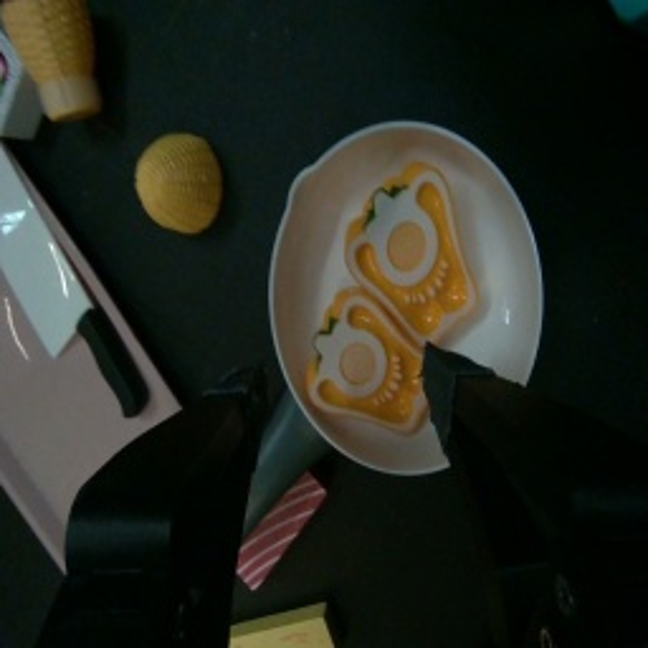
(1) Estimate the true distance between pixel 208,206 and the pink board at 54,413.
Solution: about 0.188 m
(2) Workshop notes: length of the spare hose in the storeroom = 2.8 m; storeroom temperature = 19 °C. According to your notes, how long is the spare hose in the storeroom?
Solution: 2.8 m
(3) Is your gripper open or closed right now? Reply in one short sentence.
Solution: My gripper is open.
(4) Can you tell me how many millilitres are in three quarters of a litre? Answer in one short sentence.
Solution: Three quarters of a litre is 750 millilitres.
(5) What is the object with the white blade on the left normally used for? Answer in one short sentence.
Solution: It is a knife, normally used for cutting food.
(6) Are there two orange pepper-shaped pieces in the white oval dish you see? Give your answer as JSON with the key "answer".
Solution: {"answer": "yes"}
